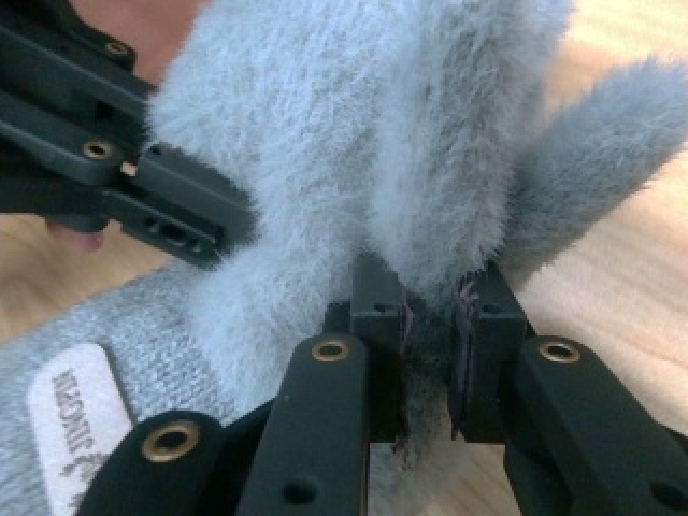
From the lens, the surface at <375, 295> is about 80 mm away.
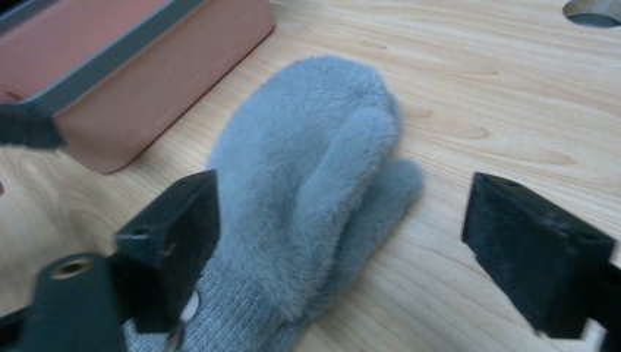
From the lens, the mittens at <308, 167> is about 189 mm away.
